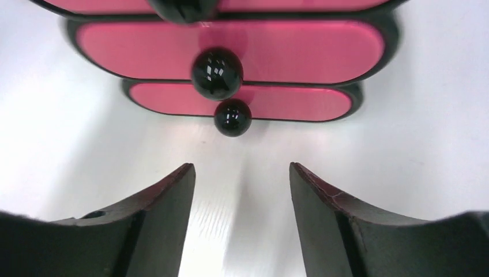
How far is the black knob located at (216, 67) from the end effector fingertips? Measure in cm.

approx. 5.9 centimeters

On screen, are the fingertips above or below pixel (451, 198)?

above

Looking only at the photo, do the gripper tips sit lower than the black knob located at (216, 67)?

yes

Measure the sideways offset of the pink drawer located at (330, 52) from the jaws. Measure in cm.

4.8 centimeters right

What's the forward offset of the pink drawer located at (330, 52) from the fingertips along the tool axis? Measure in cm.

approx. 3.8 centimeters

